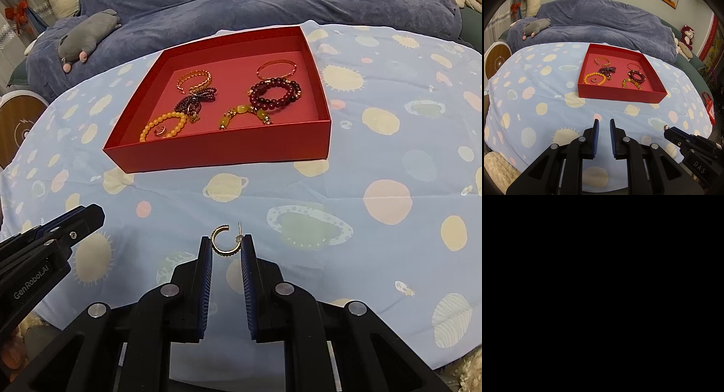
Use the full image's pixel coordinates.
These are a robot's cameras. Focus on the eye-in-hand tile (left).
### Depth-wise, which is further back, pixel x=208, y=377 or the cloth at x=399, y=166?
The cloth at x=399, y=166.

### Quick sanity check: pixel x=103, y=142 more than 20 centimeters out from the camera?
Yes.

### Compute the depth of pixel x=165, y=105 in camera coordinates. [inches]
13.0 inches.

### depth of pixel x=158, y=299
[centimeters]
7.0 centimeters.

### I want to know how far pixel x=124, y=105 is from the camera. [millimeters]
368 millimeters.

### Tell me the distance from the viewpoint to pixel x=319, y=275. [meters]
0.170 meters.

